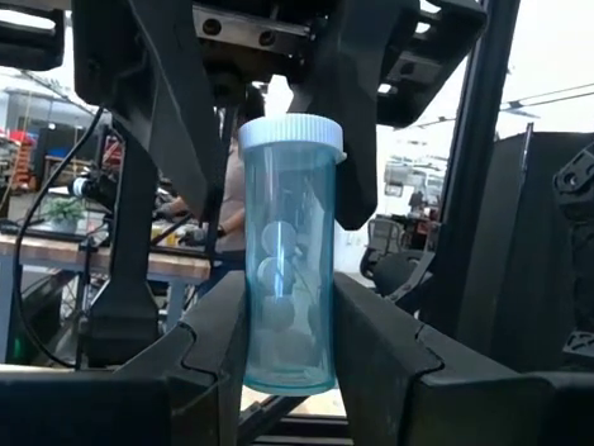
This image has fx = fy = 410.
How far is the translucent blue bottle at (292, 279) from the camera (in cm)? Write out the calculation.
True span ≈ 6.5 cm
Opposite edges: (292, 114), (292, 395)
Span in pixels = 395 − 114 = 281 px
Distance from the camera = focal length × true span ÷ span in pixels = 410 × 6.5 ÷ 281 = 9.5 cm
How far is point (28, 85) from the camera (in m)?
4.62
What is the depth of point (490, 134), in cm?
44.8
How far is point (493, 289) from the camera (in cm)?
245.3
